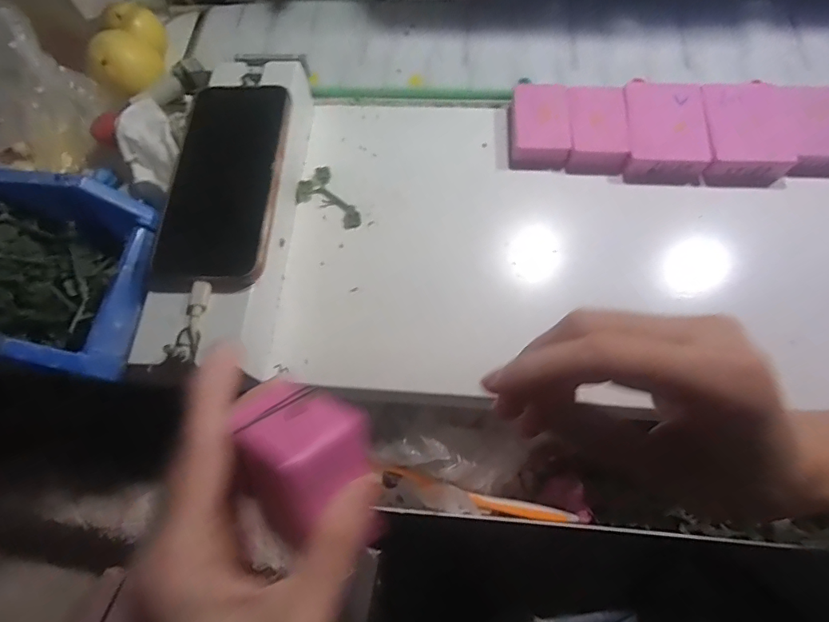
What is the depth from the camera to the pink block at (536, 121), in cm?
37.9
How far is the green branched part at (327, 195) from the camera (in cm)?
36.9
